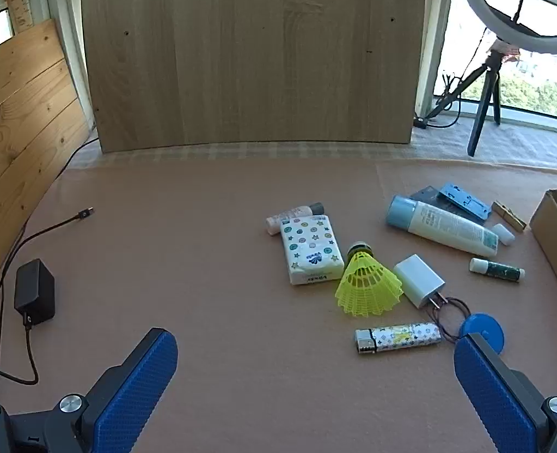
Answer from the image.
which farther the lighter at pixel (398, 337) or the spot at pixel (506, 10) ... the spot at pixel (506, 10)
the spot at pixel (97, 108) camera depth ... 50.7 centimeters
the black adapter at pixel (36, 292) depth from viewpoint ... 29.9 centimeters
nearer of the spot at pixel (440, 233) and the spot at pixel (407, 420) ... the spot at pixel (407, 420)
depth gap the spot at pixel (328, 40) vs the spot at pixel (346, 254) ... 7.2 centimeters
